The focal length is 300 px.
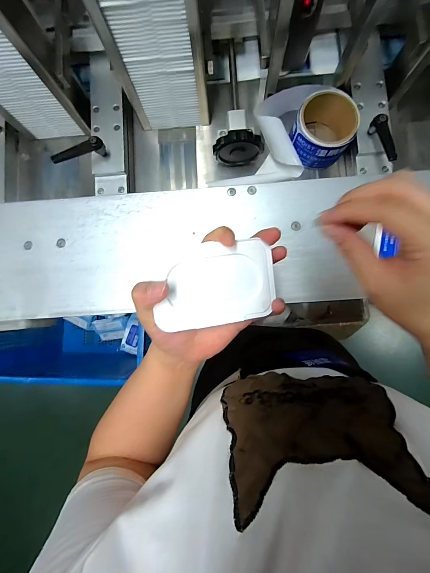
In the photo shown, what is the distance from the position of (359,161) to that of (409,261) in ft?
1.050

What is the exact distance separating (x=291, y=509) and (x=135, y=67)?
492mm

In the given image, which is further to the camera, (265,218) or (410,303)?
(265,218)

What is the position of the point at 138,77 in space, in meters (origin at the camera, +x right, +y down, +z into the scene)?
(-0.104, -0.281, 0.397)

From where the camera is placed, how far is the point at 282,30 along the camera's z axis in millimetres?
333

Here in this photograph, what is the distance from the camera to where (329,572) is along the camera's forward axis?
159 millimetres

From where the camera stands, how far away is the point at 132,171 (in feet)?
1.609

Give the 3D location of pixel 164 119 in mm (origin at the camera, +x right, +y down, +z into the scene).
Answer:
(-81, -269, 474)

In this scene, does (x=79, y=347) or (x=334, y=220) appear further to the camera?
(x=79, y=347)

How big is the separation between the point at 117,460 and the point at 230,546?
20.6 centimetres

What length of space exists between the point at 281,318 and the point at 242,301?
849mm

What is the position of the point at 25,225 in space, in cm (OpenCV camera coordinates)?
(-28.2, -9.1, 44.0)

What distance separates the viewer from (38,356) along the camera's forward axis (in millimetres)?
1123

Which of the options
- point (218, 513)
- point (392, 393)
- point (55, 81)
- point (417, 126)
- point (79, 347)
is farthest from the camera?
point (79, 347)

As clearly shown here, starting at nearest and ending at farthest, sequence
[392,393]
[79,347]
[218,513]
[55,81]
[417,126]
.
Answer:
[218,513] < [392,393] < [55,81] < [417,126] < [79,347]

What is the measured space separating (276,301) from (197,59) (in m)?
0.331

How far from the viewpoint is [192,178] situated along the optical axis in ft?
1.611

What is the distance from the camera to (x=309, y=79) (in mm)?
507

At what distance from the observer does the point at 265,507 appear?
0.628 feet

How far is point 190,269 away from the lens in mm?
261

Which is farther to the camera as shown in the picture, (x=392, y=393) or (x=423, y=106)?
(x=423, y=106)

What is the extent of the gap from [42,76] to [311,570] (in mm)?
547

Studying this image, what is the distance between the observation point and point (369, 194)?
192 mm
